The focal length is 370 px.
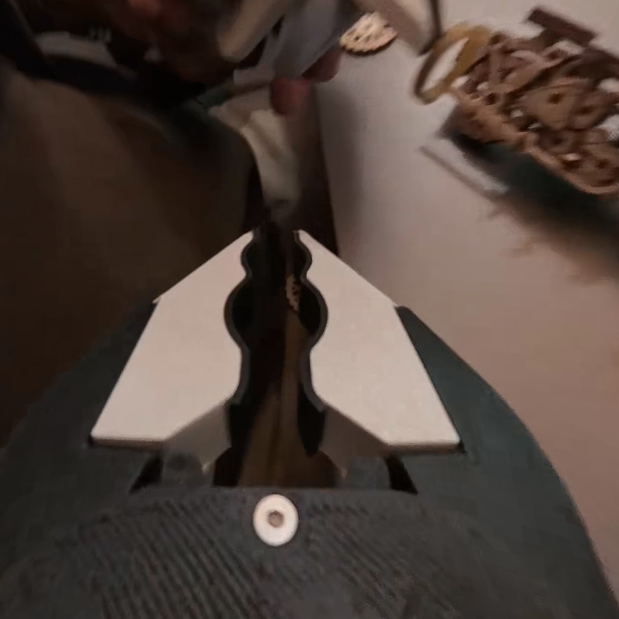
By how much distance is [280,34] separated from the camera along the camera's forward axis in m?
0.129

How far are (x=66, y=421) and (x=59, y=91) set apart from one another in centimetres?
14.8

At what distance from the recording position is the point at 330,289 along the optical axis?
0.101 meters

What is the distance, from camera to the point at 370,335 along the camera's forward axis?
0.088m

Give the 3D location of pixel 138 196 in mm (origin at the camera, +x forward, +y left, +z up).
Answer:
(149, 75, 50)

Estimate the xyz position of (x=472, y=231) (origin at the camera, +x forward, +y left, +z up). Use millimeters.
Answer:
(162, -69, 35)

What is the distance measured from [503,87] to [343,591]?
0.174 m

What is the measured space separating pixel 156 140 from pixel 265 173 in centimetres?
5.7

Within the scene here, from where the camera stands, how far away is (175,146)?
171 millimetres

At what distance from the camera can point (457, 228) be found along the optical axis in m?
0.163

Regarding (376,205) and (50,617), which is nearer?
(50,617)

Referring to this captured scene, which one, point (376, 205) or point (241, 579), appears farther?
point (376, 205)

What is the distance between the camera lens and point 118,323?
0.454 ft

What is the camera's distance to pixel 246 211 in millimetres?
182

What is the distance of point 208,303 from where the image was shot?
93 mm

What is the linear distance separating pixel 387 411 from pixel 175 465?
0.126 feet

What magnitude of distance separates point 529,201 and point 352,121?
90mm

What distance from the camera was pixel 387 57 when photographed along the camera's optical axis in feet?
0.615

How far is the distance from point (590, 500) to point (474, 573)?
0.376ft

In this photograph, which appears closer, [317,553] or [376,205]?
[317,553]

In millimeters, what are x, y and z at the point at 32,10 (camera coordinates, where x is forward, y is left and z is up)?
(165, 147, 159)
